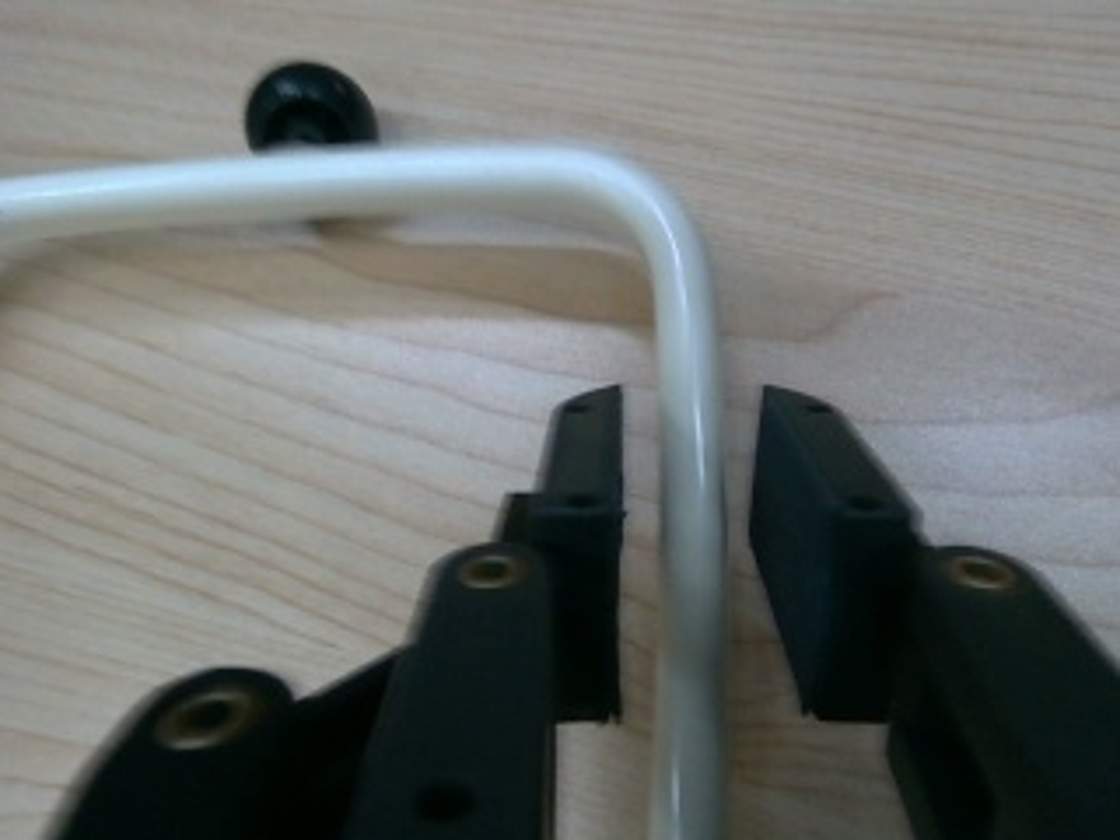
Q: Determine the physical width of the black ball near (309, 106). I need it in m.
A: About 0.014 m across.
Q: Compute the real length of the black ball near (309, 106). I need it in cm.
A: Around 2.1 cm, longest side.
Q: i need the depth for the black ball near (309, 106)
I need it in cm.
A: I'd say 13.3 cm.
